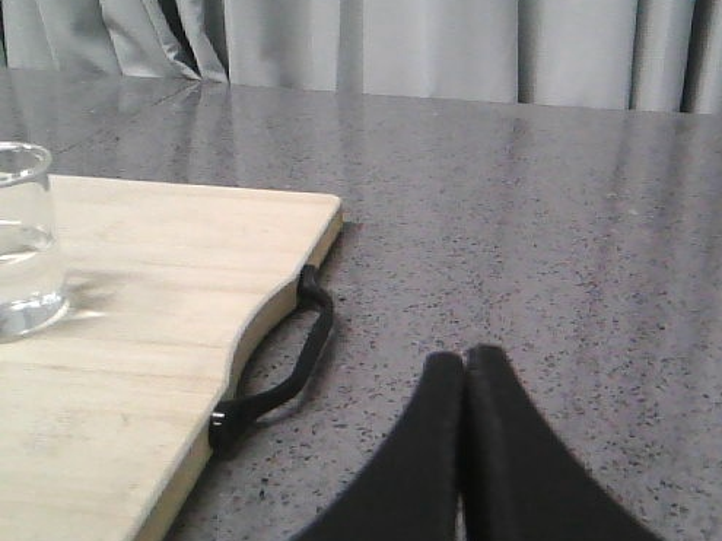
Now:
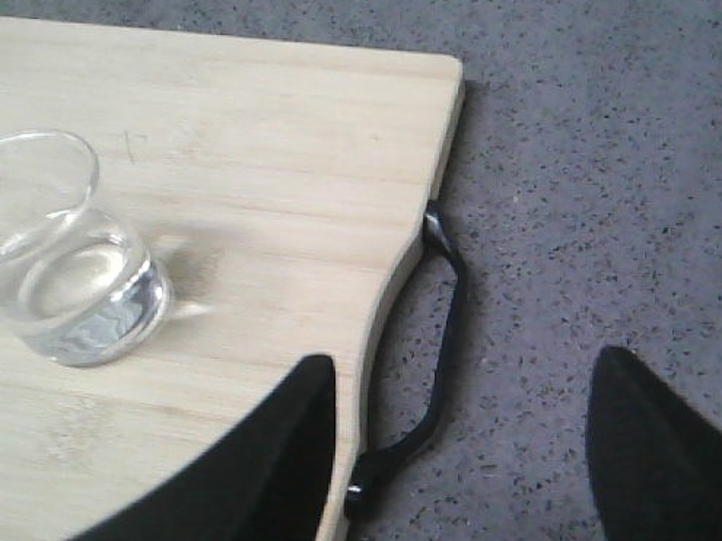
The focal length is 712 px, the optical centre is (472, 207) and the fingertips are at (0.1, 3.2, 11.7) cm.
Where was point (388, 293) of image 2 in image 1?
[265, 312]
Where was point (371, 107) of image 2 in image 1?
[263, 216]
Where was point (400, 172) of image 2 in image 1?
[283, 247]
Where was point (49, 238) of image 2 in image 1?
out of view
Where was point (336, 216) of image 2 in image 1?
[226, 268]
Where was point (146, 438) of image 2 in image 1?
[33, 383]
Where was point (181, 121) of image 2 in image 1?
[100, 220]
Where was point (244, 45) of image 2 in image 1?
[161, 186]
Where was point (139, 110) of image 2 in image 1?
[63, 214]
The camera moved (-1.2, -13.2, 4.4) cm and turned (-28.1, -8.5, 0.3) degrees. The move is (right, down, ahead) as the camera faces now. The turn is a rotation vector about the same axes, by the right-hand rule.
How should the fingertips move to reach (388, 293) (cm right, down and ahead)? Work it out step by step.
Same point in image 1: (265, 312)
Lens distortion: small
With the camera's turn undone = (265, 312) rotated by (28.1, 8.5, -0.3) degrees = (370, -46)
Shift in y = -46 - 293 = -339 px
Pixels from centre = -46 - 207 = -253 px
Depth = (focal length · move down - pixels from centre · move ahead) / shift = (712 · (-13.2) - (-253) · 4.4) / (-339) = (-9398.4 - (-1113.2)) / (-339) = -8285.2 / (-339) = 24.4 cm
Right of the camera = (x - centre x) · depth / focal length = (388 - 472) · 24.4 / 712 = -2.9 cm
Down from the camera = (y - centre y) · depth / focal length = (293 - 207) · 24.4 / 712 = 2.9 cm
Offset = (right, down, depth) - fingertips = (-2.9, 2.9, 24.4) - (0.1, 3.2, 11.7) = (-3.0, -0.3, 12.7) cm
Would the fingertips close on that exact spot? no
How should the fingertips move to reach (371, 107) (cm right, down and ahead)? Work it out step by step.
Same point in image 1: (263, 216)
Lens distortion: small
With the camera's turn undone = (263, 216) rotated by (28.1, 8.5, -0.3) degrees = (356, -155)
Shift in y = -155 - 107 = -262 px
Pixels from centre = -155 - 207 = -362 px
Depth = (focal length · move down - pixels from centre · move ahead) / shift = (712 · (-13.2) - (-362) · 4.4) / (-262) = (-9398.4 - (-1592.8)) / (-262) = -7805.6 / (-262) = 29.8 cm
Right of the camera = (x - centre x) · depth / focal length = (371 - 472) · 29.8 / 712 = -4.2 cm
Down from the camera = (y - centre y) · depth / focal length = (107 - 207) · 29.8 / 712 = -4.2 cm
Offset = (right, down, depth) - fingertips = (-4.2, -4.2, 29.8) - (0.1, 3.2, 11.7) = (-4.3, -7.4, 18.1) cm
Would the fingertips close on that exact spot? no
